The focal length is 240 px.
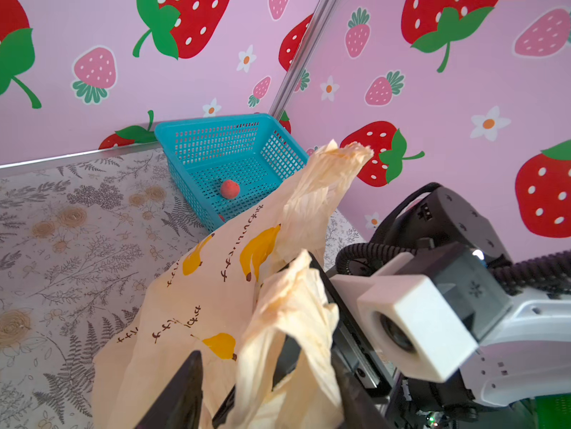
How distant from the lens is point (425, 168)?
2.164 feet

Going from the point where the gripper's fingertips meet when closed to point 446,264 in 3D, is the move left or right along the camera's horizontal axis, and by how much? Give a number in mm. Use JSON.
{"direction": "right", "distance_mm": 71}

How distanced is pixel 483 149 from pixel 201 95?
670mm

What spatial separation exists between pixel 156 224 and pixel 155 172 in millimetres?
131

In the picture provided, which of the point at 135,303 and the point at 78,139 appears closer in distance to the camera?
the point at 135,303

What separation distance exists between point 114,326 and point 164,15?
49.6 centimetres

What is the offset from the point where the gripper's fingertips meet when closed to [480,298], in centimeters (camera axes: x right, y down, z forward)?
(8.5, -2.4, 0.9)

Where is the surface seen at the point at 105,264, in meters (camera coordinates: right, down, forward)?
(-0.298, 0.076, 0.367)

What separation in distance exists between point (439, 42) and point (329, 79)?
10.44 inches

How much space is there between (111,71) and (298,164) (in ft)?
1.456

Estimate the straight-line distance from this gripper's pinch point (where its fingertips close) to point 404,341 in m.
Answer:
0.061

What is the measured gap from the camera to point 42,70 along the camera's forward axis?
34.7cm

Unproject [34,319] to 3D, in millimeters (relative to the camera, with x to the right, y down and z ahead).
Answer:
(-341, 131, 288)

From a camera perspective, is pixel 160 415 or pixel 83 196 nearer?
pixel 160 415

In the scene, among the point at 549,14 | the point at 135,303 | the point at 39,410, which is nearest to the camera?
the point at 39,410

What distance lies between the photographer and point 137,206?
0.449 m

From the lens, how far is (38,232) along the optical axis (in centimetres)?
34.4

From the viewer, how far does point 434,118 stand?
24.42 inches

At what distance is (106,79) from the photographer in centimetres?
41.9

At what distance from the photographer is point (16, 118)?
358 mm

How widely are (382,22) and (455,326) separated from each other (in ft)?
2.390

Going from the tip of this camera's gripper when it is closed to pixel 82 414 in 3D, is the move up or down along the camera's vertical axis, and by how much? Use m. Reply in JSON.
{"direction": "down", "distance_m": 0.176}

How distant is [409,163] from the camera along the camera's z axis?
0.678 meters

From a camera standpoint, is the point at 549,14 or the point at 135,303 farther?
the point at 549,14

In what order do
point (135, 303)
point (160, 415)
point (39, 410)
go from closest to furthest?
point (160, 415) → point (39, 410) → point (135, 303)

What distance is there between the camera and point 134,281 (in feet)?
1.230

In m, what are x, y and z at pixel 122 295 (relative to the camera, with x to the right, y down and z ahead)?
(-0.260, 0.121, 0.355)
